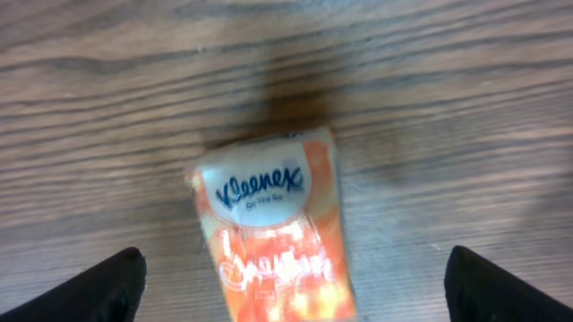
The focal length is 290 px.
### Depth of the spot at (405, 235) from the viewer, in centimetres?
13.1cm

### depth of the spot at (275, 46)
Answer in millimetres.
107mm

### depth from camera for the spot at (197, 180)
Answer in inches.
3.9in

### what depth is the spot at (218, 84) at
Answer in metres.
0.113m

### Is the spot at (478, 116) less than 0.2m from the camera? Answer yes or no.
Yes

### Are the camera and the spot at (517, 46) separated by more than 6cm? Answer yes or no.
Yes

